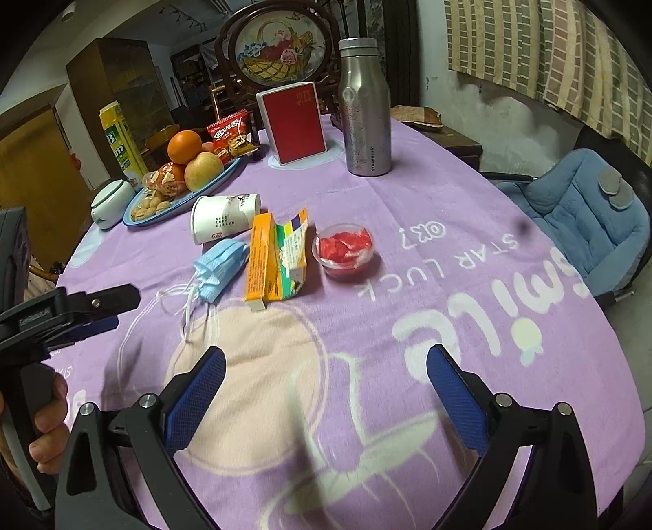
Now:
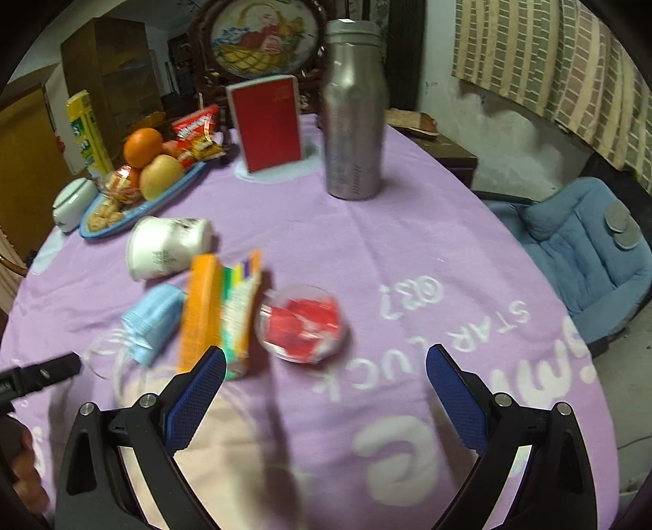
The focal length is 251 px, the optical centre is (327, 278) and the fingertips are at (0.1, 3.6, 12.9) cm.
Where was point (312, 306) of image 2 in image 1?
[351, 235]
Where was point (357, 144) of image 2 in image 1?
[370, 131]
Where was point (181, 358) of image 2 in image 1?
[247, 287]
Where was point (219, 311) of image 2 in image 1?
[277, 252]
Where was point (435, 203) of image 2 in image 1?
[434, 172]
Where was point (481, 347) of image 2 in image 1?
[480, 265]
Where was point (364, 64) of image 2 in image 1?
[369, 70]
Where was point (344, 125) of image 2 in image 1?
[358, 117]
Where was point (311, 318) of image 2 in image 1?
[351, 243]
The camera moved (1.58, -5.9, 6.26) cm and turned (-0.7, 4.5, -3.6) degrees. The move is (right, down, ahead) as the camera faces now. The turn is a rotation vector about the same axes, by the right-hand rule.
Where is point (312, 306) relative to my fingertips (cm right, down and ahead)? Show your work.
Same point in image 1: (351, 235)
Lens distortion: small
With the camera's turn undone = (351, 235) rotated by (0.7, -4.5, 3.6) degrees = (334, 233)
Shift in y = 233 - 306 = -73 px
Pixels from centre = 233 - 278 = -45 px
Depth = (focal length · move down - pixels from centre · move ahead) / shift = (251 · (-5.9) - (-45) · 6.26) / (-73) = (-1480.9 - (-281.7)) / (-73) = -1199.2 / (-73) = 16.4 cm
Right of the camera = (x - centre x) · depth / focal length = (312 - 327) · 16.4 / 251 = -1.0 cm
Down from the camera = (y - centre y) · depth / focal length = (306 - 278) · 16.4 / 251 = 1.8 cm
Offset = (right, down, depth) - fingertips = (-1.0, 1.8, 16.4) - (0.1, 3.6, 12.9) = (-1.1, -1.8, 3.5) cm
Would the fingertips close on that exact spot? no
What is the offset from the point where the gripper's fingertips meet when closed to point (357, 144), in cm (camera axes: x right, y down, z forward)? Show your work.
Same point in image 1: (370, 131)
Lens distortion: too large to triangulate
Depth ≈ 22.9 cm
Right of the camera ≈ 3.1 cm
Down from the camera ≈ -13.6 cm
Offset = (right, down, depth) - fingertips = (3.1, -13.6, 22.9) - (0.1, 3.6, 12.9) = (3.0, -17.2, 10.0) cm
Would the fingertips close on that exact spot? no
